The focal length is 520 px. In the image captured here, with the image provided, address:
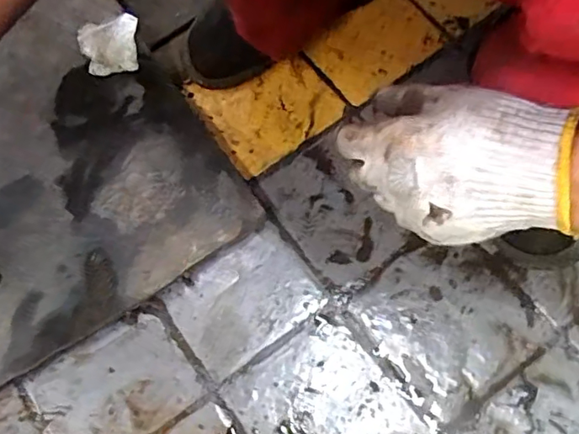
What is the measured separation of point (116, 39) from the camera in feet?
1.972

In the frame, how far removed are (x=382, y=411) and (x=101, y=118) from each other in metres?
0.431

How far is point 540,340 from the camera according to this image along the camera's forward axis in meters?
0.555

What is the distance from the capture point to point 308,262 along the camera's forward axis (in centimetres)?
55.7

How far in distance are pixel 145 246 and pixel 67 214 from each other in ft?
0.315

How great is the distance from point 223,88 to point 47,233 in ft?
0.849

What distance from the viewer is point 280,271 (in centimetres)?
55.3

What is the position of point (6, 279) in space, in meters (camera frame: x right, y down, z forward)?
(-0.294, 0.065, 0.511)

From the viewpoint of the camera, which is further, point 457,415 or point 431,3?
point 431,3

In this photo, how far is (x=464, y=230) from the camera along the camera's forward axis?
35.1 centimetres

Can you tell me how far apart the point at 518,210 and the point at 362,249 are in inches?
9.82

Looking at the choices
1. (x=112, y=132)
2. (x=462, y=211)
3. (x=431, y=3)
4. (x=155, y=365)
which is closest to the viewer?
(x=462, y=211)

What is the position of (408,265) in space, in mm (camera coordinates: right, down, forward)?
(120, 50, 566)

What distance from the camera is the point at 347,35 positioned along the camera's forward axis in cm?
65.0

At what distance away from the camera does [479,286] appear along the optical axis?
0.565 m

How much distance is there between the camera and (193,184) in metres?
0.553

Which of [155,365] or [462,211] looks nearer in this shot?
[462,211]

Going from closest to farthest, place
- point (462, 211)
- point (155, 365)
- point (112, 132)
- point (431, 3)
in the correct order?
point (462, 211)
point (155, 365)
point (112, 132)
point (431, 3)

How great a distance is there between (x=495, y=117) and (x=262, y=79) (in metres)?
0.350

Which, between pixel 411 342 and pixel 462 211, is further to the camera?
pixel 411 342

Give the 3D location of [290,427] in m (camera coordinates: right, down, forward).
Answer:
(-0.001, 0.202, 0.509)

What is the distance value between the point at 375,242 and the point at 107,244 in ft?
0.925

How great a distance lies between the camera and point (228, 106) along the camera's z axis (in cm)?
60.6
